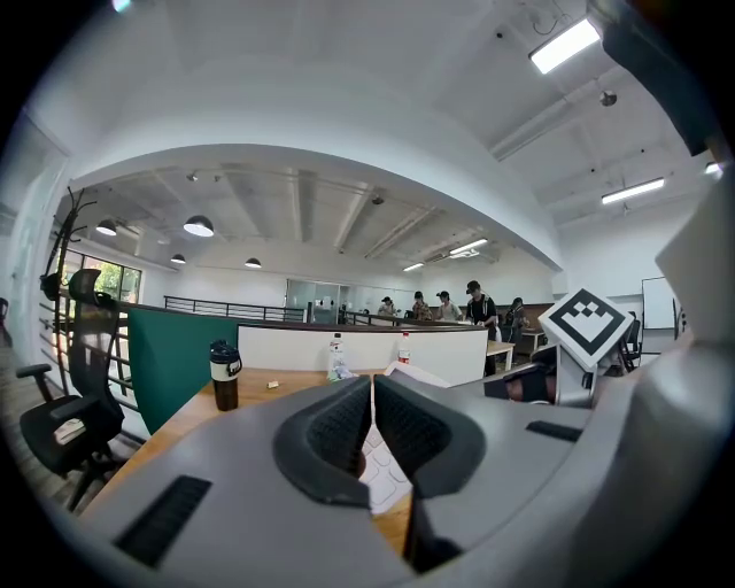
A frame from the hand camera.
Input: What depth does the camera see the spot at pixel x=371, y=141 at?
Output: About 111.7 cm
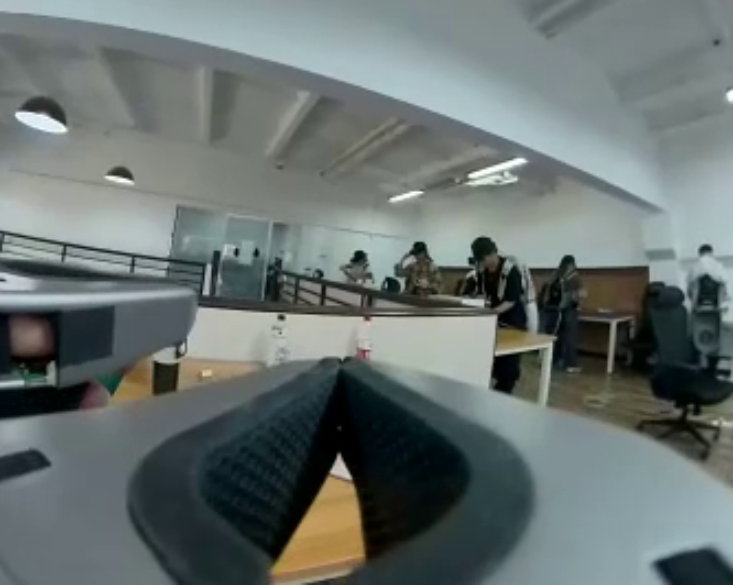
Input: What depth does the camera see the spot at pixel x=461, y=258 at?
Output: About 560.3 cm
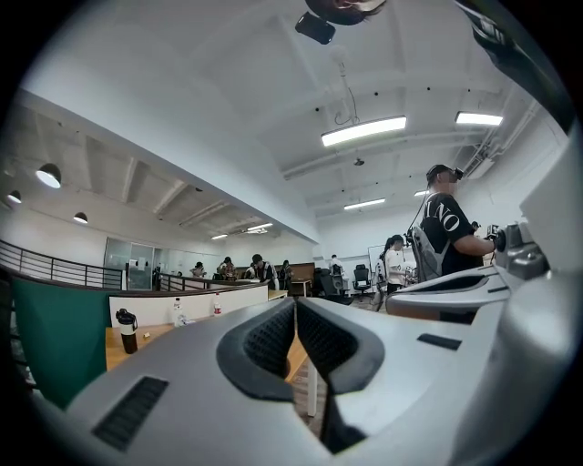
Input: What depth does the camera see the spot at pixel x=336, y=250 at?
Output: About 482.6 cm
